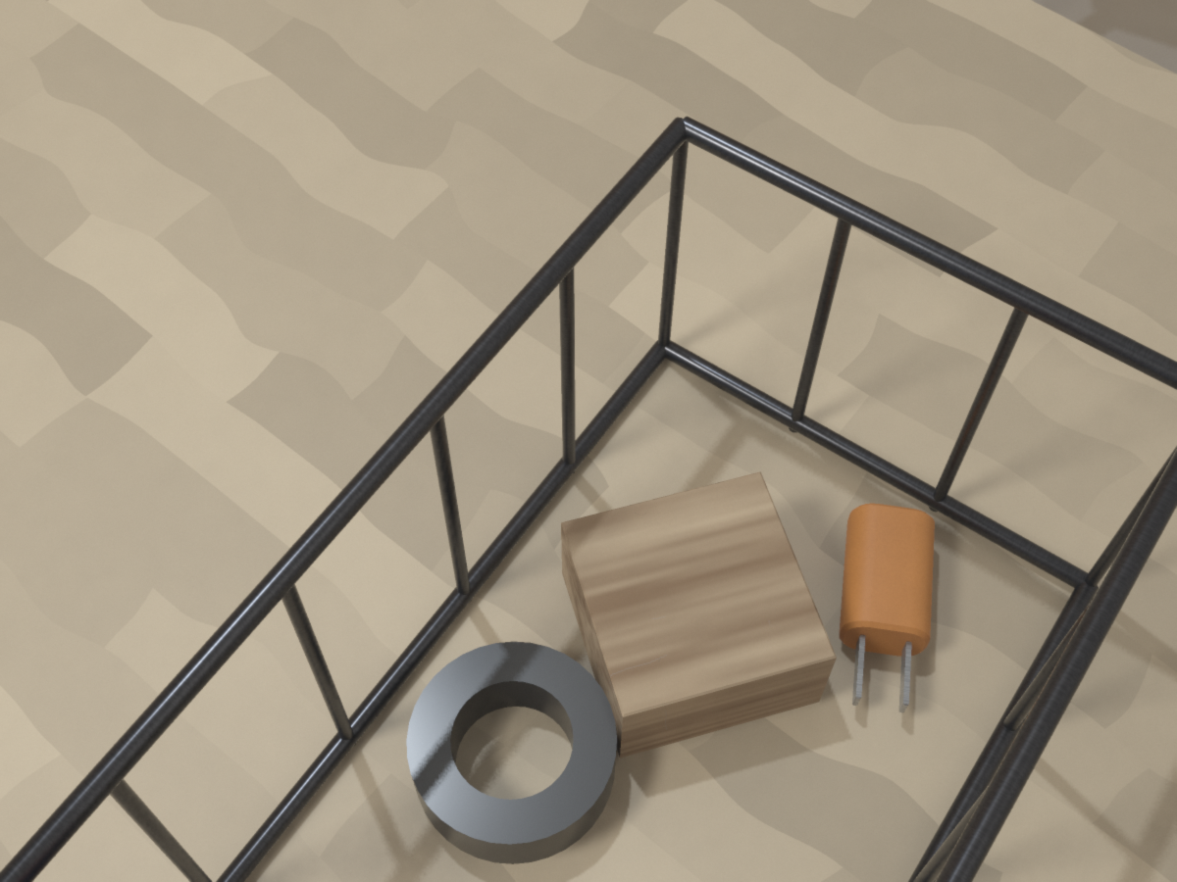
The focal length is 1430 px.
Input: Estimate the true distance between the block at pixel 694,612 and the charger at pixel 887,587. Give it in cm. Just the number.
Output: 5.8
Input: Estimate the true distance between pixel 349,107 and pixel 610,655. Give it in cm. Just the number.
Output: 24.4
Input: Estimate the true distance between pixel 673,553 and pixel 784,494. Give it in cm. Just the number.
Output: 6.1
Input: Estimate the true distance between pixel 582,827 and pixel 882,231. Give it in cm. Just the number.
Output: 17.0
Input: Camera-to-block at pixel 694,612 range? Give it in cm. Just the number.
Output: 37.6
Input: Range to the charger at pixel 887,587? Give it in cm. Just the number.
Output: 39.6
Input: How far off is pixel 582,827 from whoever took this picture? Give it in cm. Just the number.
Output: 37.1
